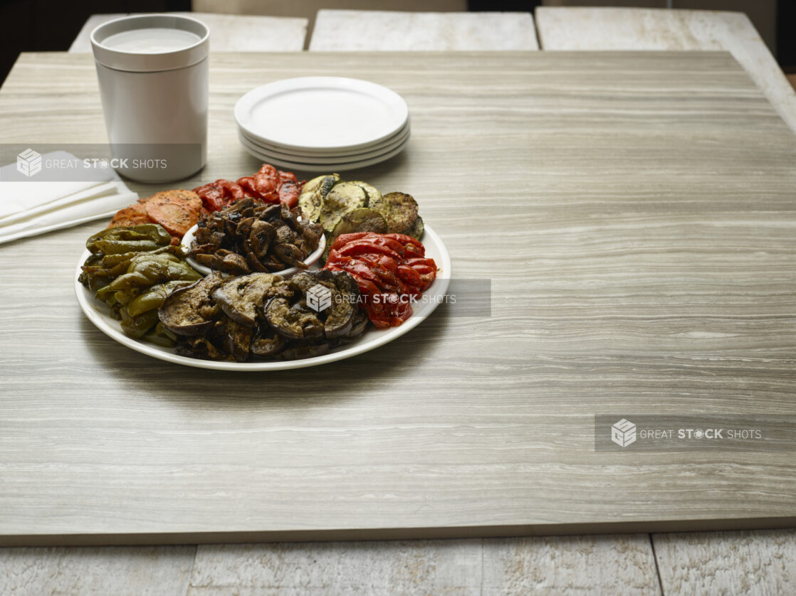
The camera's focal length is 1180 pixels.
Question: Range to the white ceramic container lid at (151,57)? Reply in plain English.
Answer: The white ceramic container lid at (151,57) has a depth from the camera of 51.8 inches.

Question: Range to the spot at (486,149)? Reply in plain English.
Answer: The spot at (486,149) has a depth from the camera of 59.1 inches.

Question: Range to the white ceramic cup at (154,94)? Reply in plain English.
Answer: The white ceramic cup at (154,94) has a depth from the camera of 53.0 inches.

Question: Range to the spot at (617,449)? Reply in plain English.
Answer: The spot at (617,449) has a depth from the camera of 41.3 inches.

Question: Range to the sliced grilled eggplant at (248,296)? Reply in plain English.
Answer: The sliced grilled eggplant at (248,296) has a depth from the camera of 42.6 inches.

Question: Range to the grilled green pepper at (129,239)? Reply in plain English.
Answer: The grilled green pepper at (129,239) has a depth from the camera of 47.0 inches.

